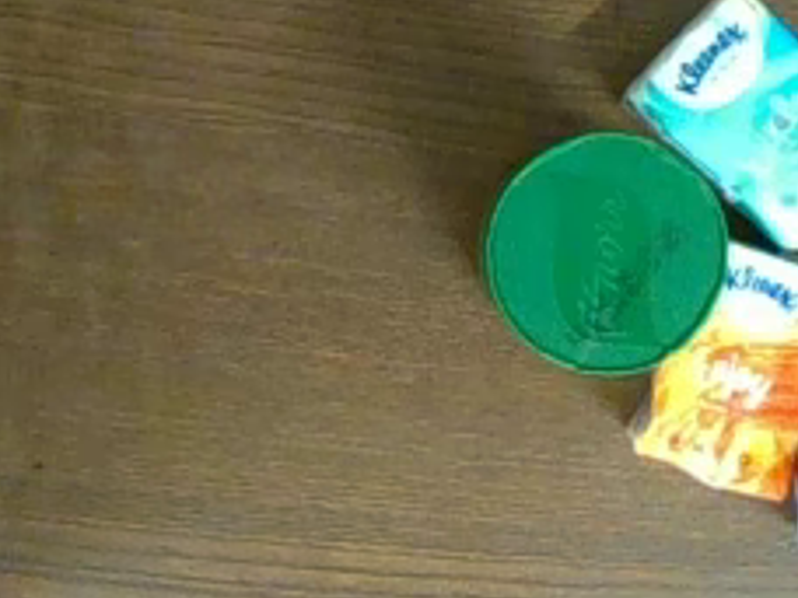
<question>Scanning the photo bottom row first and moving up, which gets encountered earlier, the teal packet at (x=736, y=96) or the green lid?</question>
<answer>the green lid</answer>
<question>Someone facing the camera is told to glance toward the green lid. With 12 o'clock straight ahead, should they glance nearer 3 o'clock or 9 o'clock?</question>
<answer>9 o'clock</answer>
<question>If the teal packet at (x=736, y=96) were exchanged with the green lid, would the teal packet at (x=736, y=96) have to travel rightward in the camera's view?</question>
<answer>no</answer>
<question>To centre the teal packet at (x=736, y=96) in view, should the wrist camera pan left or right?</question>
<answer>right</answer>
